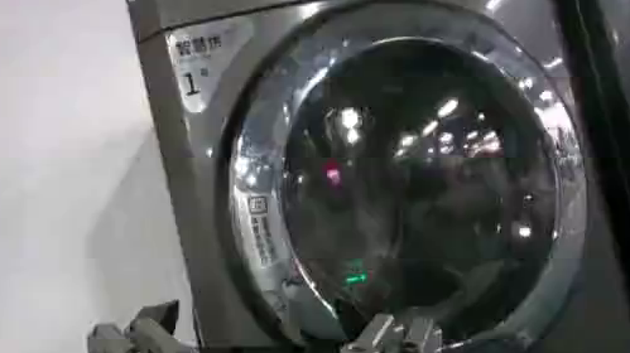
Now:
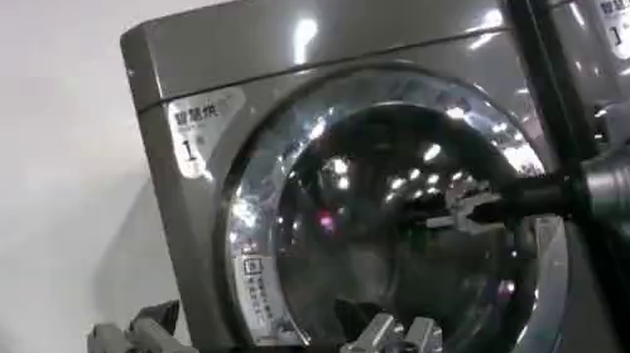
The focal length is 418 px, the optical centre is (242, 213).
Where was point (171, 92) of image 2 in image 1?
[173, 20]
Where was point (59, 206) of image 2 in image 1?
[56, 160]
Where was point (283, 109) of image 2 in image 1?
[294, 42]
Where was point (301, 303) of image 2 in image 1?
[306, 252]
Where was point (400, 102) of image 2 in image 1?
[418, 38]
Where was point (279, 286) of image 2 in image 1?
[285, 229]
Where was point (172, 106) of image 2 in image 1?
[174, 35]
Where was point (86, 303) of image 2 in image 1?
[83, 260]
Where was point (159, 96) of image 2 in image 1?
[161, 24]
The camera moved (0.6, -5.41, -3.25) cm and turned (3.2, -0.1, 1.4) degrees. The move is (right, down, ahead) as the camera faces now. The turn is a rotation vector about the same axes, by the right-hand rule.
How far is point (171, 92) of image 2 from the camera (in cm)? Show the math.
Same point in image 1: (173, 20)
Lens distortion: small
Without the rotation = (173, 20) rotated by (-3.2, 0.1, -1.4) degrees = (171, 49)
Disparity in y = 49 − 92 = -43 px
Pixels from centre = 49 − 213 = -164 px
Depth = (focal length × move down − pixels from centre × move ahead) / disparity = (418 × (-5.41) − (-164) × (-3.25)) / (-43) = (-2261.38 − 533) / (-43) = -2794.38 / (-43) = 65.0 cm
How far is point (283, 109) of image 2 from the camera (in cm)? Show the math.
Same point in image 1: (294, 42)
Lens distortion: small
Without the rotation = (294, 42) rotated by (-3.2, 0.1, -1.4) degrees = (290, 67)
Disparity in y = 67 − 109 = -42 px
Pixels from centre = 67 − 213 = -146 px
Depth = (focal length × move down − pixels from centre × move ahead) / disparity = (418 × (-5.41) − (-146) × (-3.25)) / (-42) = (-2261.38 − 474.5) / (-42) = -2735.88 / (-42) = 65.1 cm
